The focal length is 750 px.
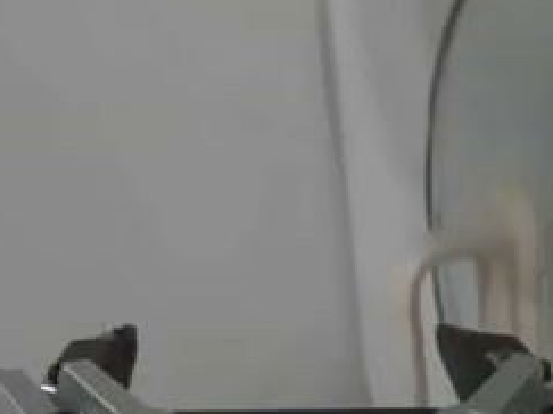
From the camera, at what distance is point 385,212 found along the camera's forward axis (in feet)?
1.616

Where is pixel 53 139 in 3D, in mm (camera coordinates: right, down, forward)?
(-167, -51, 552)

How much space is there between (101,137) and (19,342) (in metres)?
0.174

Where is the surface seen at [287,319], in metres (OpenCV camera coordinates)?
(0.009, 0.091, 0.617)

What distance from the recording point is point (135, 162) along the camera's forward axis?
0.567 m

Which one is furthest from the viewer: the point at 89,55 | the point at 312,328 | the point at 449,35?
the point at 312,328

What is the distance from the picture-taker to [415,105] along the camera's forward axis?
400mm

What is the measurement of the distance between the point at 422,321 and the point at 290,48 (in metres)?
0.234

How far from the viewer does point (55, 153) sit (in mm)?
555

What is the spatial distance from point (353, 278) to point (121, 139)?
0.218 m

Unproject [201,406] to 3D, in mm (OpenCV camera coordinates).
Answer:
(-62, 162, 621)

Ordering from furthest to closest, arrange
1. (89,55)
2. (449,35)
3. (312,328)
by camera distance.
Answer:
(312,328)
(89,55)
(449,35)

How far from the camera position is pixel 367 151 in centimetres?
51.4

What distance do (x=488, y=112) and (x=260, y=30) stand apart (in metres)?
0.283

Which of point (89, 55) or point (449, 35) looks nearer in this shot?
point (449, 35)

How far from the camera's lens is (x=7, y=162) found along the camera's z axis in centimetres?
55.0

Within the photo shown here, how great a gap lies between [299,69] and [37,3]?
0.200m

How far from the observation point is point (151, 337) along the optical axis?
23.64 inches

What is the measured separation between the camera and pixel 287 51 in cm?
56.8

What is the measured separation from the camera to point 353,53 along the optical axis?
507mm

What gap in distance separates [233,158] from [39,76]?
6.19 inches
